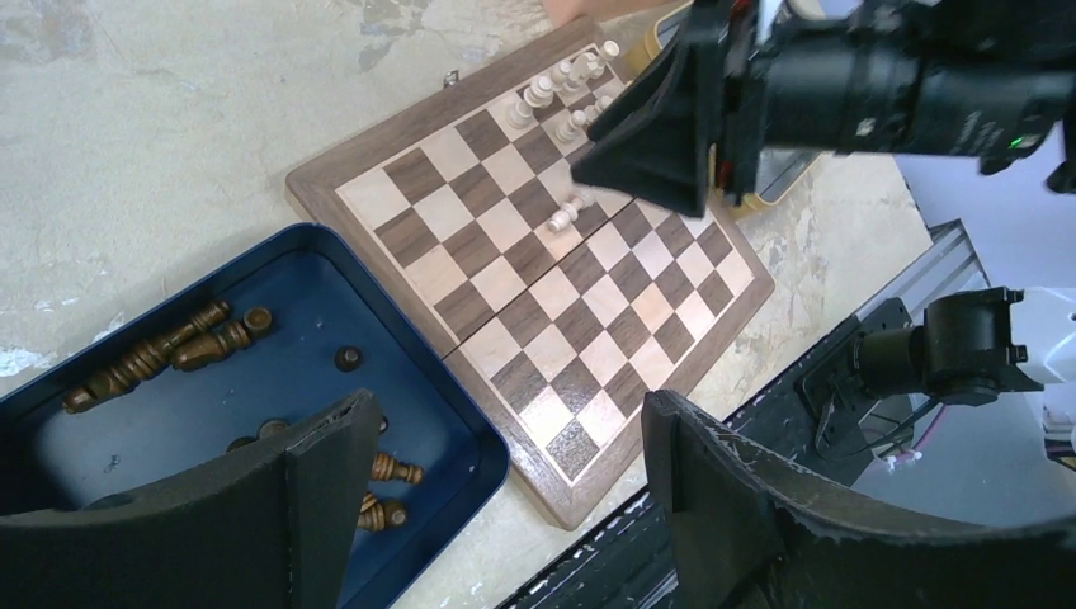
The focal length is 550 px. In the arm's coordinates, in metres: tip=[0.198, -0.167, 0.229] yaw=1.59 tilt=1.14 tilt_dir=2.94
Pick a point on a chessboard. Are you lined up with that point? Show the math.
Chessboard: at (580, 316)
Spot straight below the gripper: (378, 431)
Error right in the image ≈ 0.131 m
Error up in the image ≈ 0.083 m
Image right, in the arm's axes = (cos(yaw), sin(yaw)) = (cos(1.59), sin(1.59)) = (-0.019, 1.000)
Image up, in the arm's axes = (-sin(yaw), cos(yaw)) = (-1.000, -0.019)
Move = error right × image right + error up × image up = 0.131 × (-0.019, 1.000) + 0.083 × (-1.000, -0.019) = (-0.085, 0.129) m
Target = tip + move = (0.198, -0.167) + (-0.085, 0.129) = (0.113, -0.038) m
Length of the move = √((-0.085)² + 0.129²) = 0.154 m
Lined up (within 0.02 m)? 0.154 ≥ 0.02, so no
